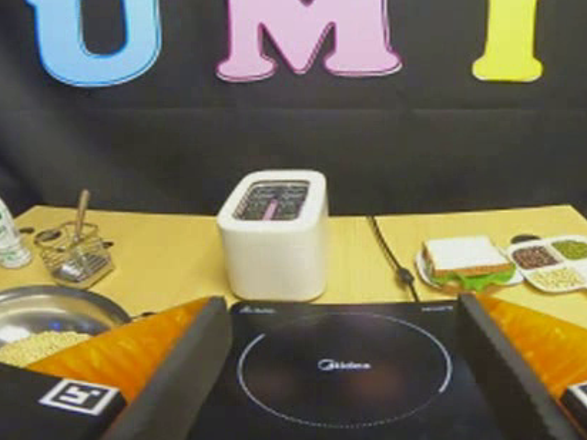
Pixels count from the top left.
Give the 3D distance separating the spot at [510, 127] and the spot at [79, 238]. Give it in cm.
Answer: Roughly 78.6 cm.
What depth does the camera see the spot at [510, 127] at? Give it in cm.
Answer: I'd say 73.2 cm.
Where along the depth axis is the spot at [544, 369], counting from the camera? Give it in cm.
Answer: About 8.8 cm.
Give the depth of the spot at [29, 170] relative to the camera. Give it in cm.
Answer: Roughly 84.4 cm.
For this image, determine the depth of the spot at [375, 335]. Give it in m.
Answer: 0.410 m, roughly.
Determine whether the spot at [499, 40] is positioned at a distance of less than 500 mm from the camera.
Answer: no
